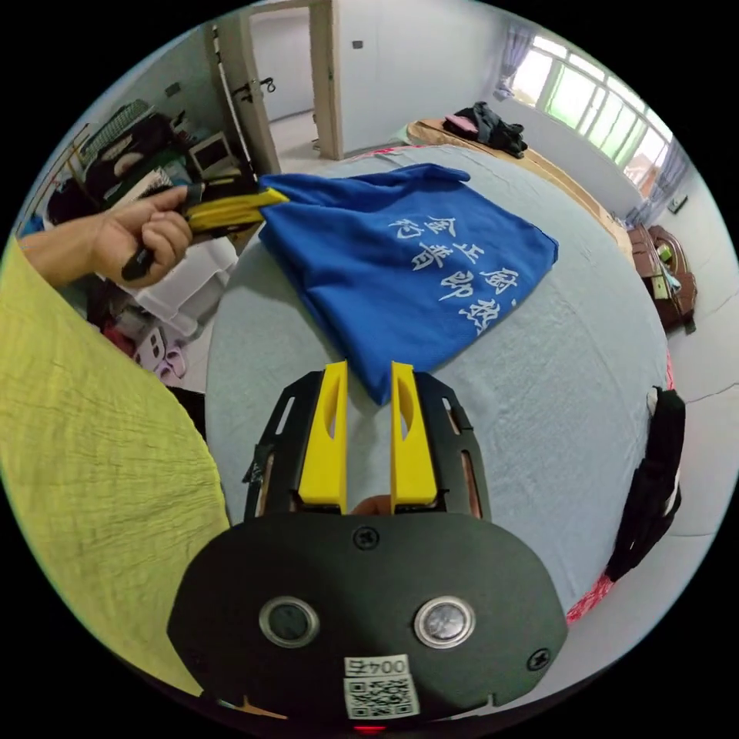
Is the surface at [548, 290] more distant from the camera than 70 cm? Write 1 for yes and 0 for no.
0
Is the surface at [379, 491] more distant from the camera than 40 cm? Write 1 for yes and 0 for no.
0
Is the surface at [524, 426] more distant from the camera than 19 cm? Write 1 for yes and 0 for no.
1
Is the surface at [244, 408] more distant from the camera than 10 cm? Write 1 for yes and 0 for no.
1
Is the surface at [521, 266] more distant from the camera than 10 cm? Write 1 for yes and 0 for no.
1
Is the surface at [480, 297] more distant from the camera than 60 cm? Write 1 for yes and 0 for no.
0
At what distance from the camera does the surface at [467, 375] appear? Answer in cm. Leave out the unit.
27.2
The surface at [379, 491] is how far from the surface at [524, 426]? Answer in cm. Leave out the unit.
22.1
